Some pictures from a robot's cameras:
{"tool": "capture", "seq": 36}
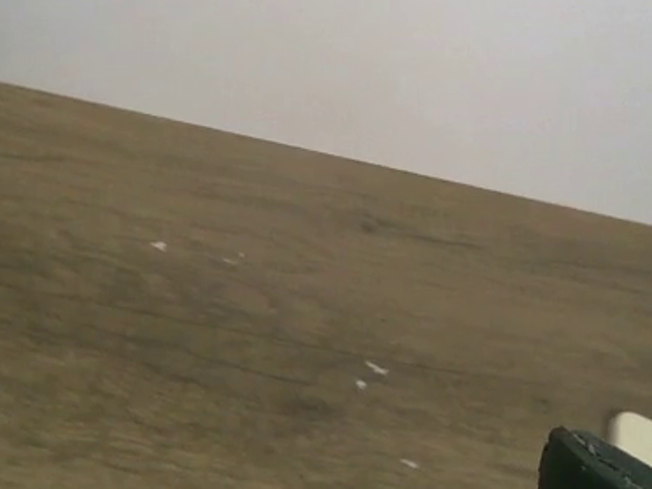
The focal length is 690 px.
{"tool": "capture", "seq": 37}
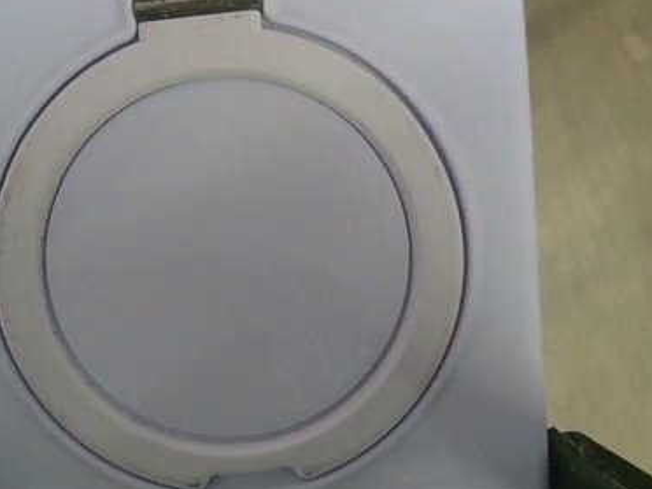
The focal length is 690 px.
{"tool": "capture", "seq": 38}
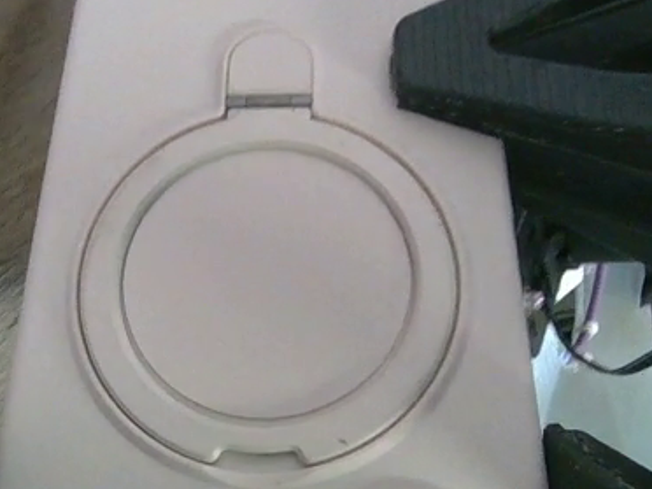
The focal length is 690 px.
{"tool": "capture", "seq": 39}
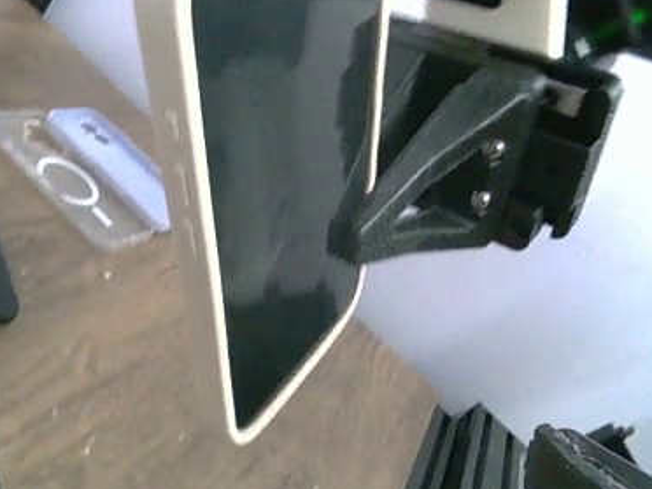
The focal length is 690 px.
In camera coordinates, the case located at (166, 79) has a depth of 117 millimeters.
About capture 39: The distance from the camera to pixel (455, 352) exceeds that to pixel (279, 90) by 622 millimeters.
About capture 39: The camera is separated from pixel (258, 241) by 161 millimeters.
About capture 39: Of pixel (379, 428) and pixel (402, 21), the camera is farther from pixel (379, 428).
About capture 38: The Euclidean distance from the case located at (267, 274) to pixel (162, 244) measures 16 millimeters.
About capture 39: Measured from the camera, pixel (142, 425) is 395 millimeters away.
